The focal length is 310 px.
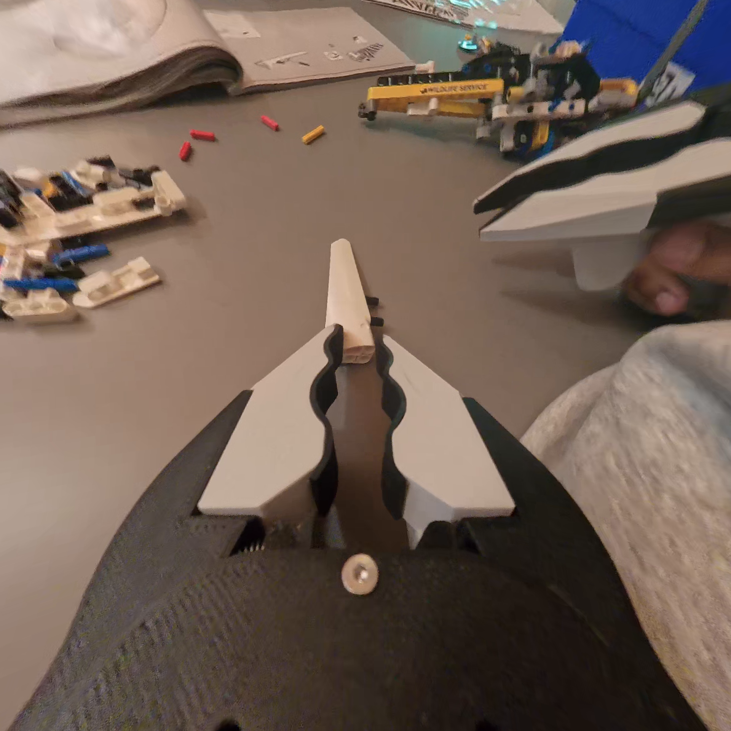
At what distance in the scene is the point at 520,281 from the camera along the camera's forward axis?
20.6cm

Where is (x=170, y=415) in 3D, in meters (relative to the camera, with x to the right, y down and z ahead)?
(-0.087, 0.023, 0.137)

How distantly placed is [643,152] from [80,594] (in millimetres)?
295

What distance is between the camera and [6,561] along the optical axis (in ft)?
0.356

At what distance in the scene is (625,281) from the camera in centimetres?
19.4

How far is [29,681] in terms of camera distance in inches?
3.83

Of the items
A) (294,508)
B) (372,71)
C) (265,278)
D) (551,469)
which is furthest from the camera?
(372,71)

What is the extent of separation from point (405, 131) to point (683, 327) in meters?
0.254

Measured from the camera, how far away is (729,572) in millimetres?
75

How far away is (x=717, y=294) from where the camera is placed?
0.170 meters

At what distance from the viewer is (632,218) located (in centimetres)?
12.4

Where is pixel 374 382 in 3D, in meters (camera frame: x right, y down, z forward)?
(0.005, 0.009, 0.159)

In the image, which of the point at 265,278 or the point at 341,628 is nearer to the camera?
the point at 341,628

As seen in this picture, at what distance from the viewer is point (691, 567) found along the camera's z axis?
79 millimetres

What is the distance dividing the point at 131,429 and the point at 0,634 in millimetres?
71

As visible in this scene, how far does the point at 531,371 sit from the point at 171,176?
25.5cm

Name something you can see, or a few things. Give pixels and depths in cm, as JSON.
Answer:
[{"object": "grey table", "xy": [198, 395], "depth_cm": 14.3}, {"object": "long white tapered lego panel", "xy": [346, 284], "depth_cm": 17.1}, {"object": "partly built yellow model", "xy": [435, 93], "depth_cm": 23.5}]

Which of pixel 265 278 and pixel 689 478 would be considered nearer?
pixel 689 478
